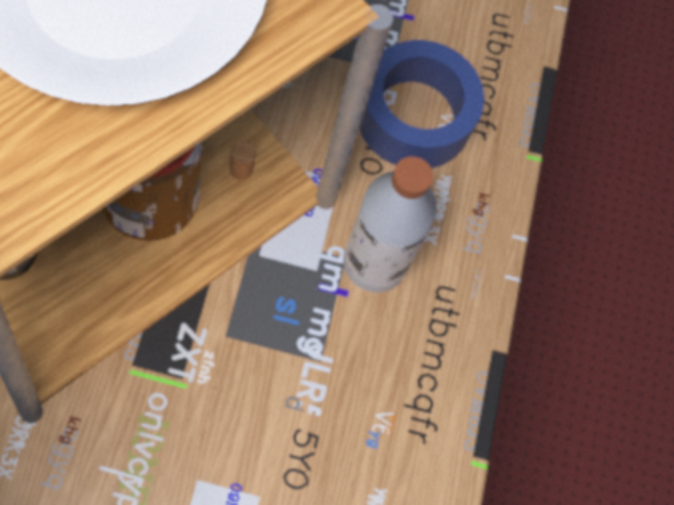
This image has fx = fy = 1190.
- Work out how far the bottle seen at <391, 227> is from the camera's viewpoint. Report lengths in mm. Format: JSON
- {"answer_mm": 950}
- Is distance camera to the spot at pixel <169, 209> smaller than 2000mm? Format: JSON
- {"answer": true}
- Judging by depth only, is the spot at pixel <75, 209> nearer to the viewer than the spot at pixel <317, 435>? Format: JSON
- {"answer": true}
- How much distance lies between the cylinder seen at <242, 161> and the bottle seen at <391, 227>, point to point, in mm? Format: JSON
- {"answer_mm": 178}
